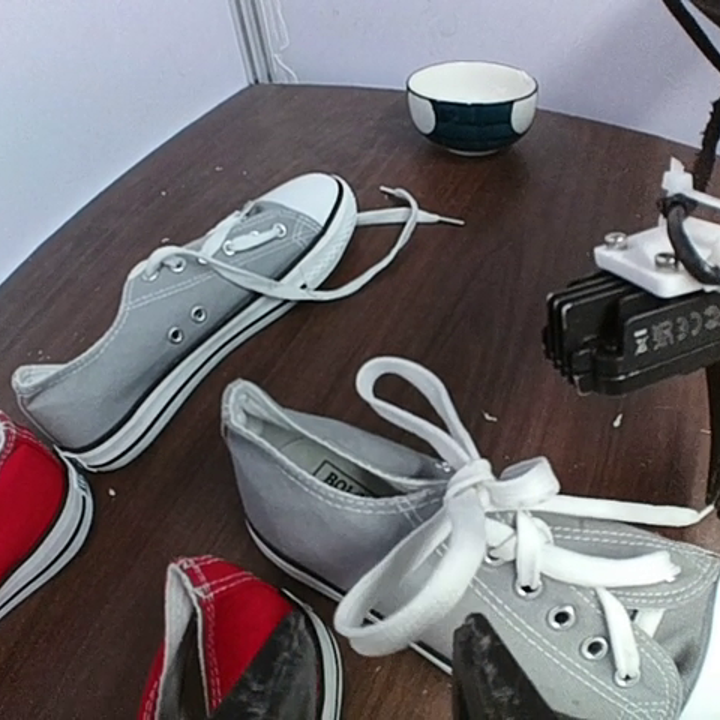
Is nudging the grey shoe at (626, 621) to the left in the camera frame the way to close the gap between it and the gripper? Yes.
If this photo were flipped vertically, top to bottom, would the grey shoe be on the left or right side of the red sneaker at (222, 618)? Right.
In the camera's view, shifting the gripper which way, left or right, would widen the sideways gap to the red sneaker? Right.
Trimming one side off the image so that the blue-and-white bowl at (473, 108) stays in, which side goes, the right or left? Left.
